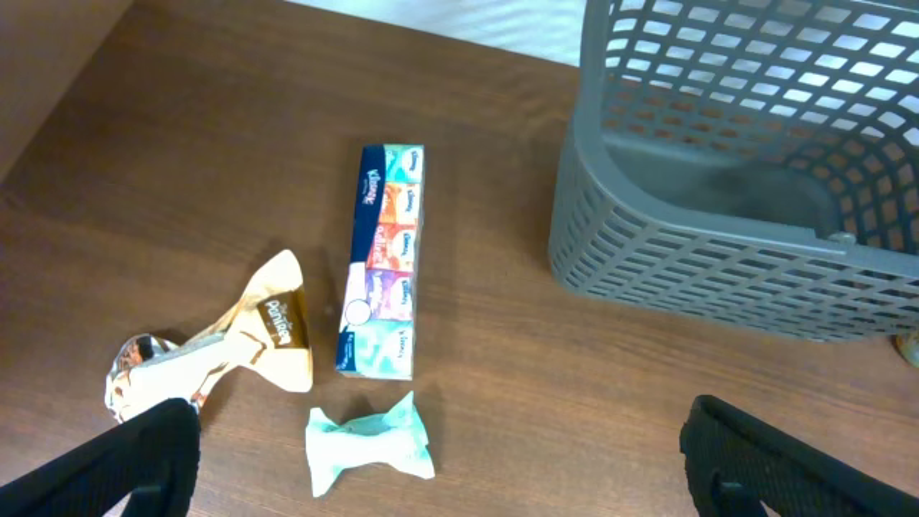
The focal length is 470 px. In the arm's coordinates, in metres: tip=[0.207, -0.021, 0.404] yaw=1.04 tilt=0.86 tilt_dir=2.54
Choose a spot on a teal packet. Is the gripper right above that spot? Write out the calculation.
Teal packet: pixel (381, 438)
Going straight down, the gripper lands at: (425, 449)
Offset right in the picture ≈ -0.042 m
Offset up in the picture ≈ 0.009 m
Picture right, in the arm's axes = (cos(yaw), sin(yaw)) = (cos(1.04), sin(1.04)) = (0.506, 0.862)
Picture up, in the arm's axes = (-sin(yaw), cos(yaw)) = (-0.862, 0.506)
Move = offset right · picture right + offset up · picture up = -0.042 · (0.506, 0.862) + 0.009 · (-0.862, 0.506) = (-0.029, -0.032) m
New position = tip + move = (0.207, -0.021) + (-0.029, -0.032) = (0.178, -0.053) m
Distance to move = √((-0.029)² + (-0.032)²) = 0.043 m
Lined up (within 0.02 m)? 0.043 ≥ 0.02, so no
